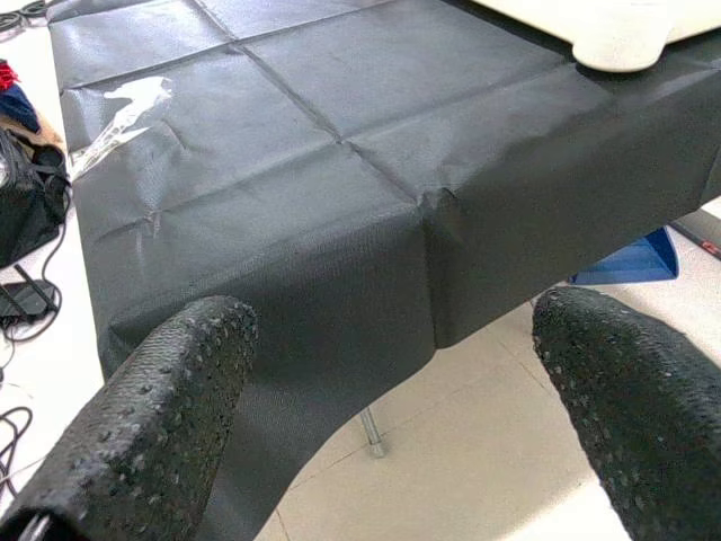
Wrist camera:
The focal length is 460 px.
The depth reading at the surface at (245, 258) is 0.234 m.
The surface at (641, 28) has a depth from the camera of 0.296 m.
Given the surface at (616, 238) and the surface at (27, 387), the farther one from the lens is the surface at (27, 387).
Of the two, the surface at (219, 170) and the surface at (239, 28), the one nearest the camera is the surface at (219, 170).
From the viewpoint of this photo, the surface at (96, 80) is 0.383 m away.
